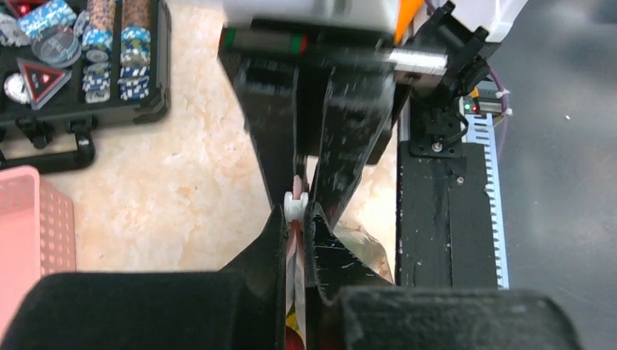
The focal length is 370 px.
Give me the range from the camera to the point at (322, 253). [meters] -> Around 0.095 metres.
how far apart the point at (77, 75) and the point at (315, 91)
[meters] -> Around 0.481 metres.
Where along the depth axis is the point at (60, 199), counting from the camera in meters? -> Around 0.439 metres.
At what distance from the camera does the point at (315, 91) appear in meters? -> Around 0.132 metres.
